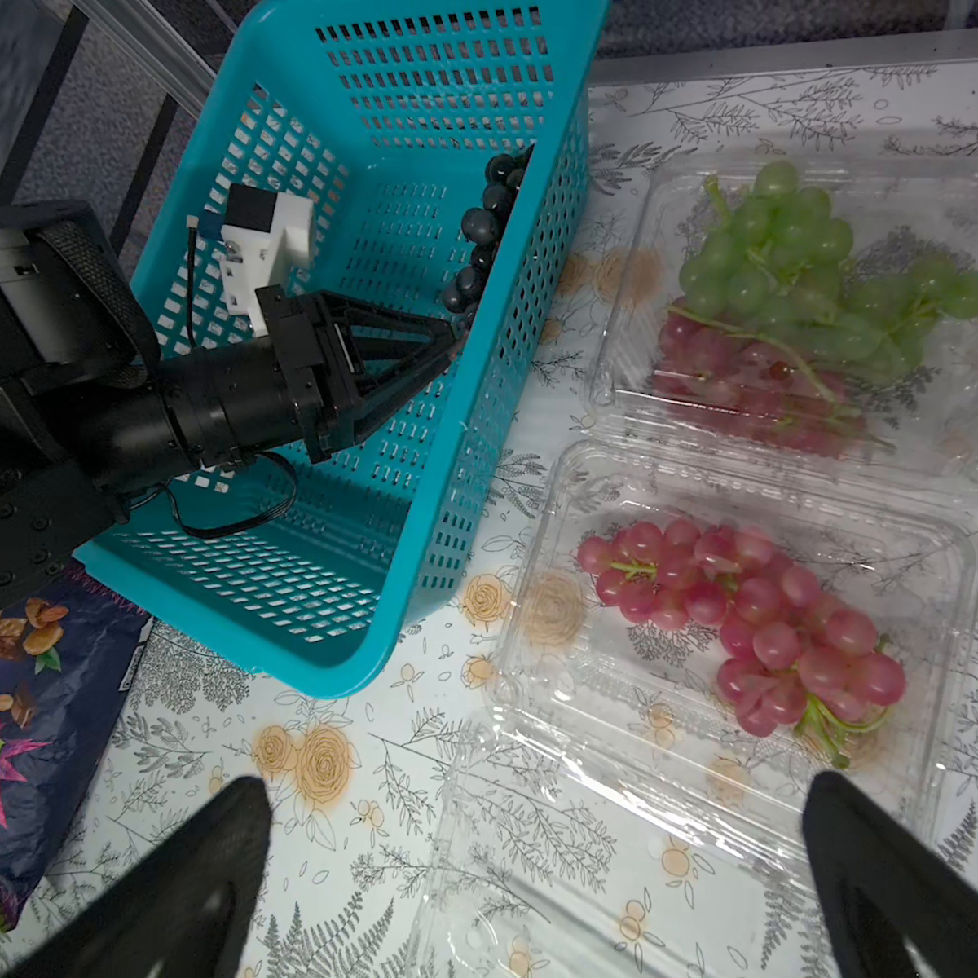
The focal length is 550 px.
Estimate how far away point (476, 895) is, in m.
0.291
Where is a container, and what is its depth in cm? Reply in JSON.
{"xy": [612, 765], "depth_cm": 28.1}
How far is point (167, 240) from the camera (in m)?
0.351
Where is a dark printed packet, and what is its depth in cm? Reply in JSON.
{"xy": [19, 711], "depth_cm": 38.3}
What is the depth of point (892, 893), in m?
0.076
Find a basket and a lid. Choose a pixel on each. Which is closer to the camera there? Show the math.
Basket: pixel (362, 110), depth: about 39.8 cm
Lid: pixel (905, 419), depth: about 26.7 cm
Compare the depths: 26.7 < 39.8
Answer: lid
